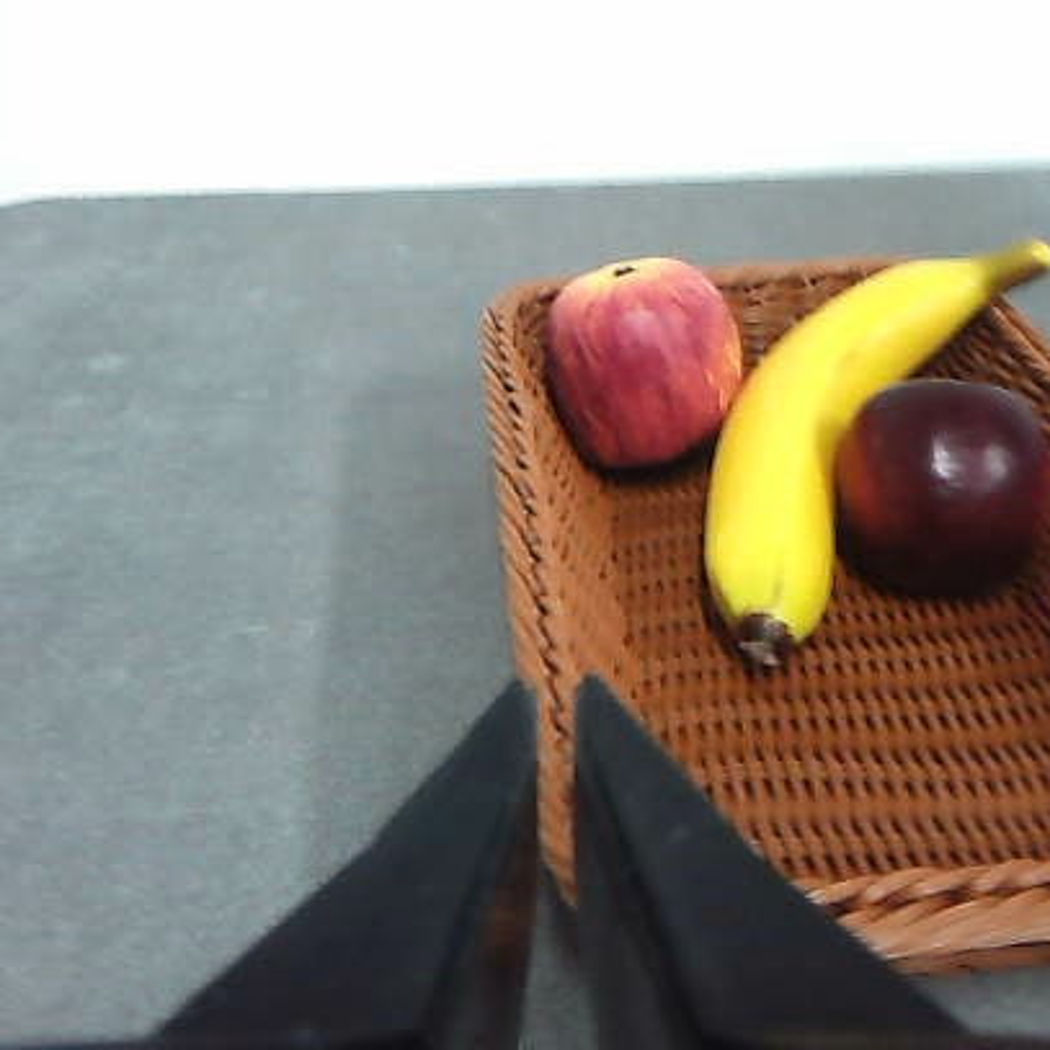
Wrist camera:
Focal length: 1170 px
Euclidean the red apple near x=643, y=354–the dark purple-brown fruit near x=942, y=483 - 10.7 centimetres
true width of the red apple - 6.7 centimetres
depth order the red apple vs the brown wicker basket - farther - the red apple
